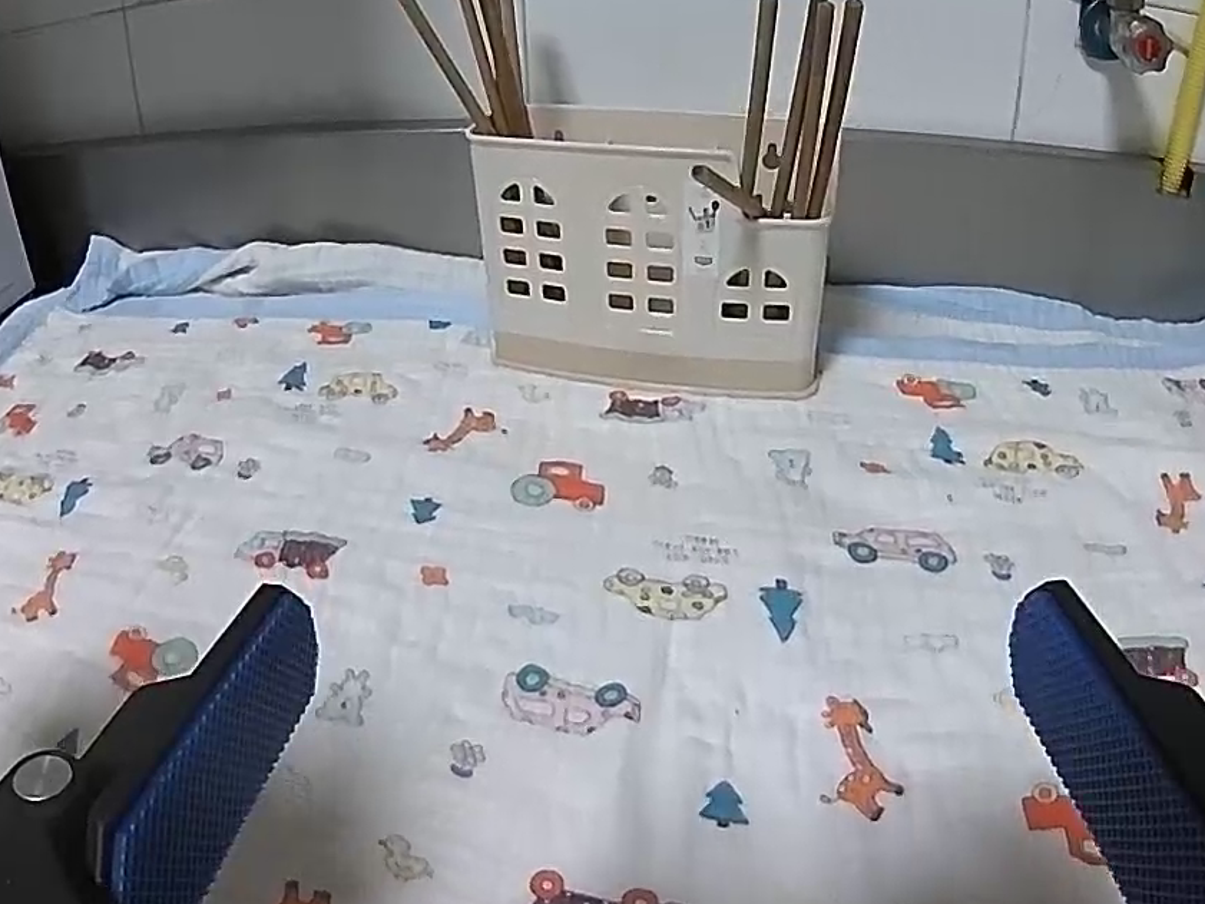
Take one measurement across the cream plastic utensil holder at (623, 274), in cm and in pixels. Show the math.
Actual size ≈ 18.8 cm
Edges: (482, 239), (825, 261)
Size in pixels = √((825 - 482)² + (261 - 239)²) = 344 px
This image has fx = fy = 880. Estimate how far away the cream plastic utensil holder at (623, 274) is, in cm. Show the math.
Depth = focal length × actual size / size in pixels = 880 × 18.8 / 344 = 48.1 cm
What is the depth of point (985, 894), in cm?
23.4
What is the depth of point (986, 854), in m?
0.249
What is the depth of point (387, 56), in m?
0.572
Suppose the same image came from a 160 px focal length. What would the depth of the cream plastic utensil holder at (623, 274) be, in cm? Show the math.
Depth = focal length × actual size / size in pixels = 160 × 18.8 / 344 = 8.7 cm
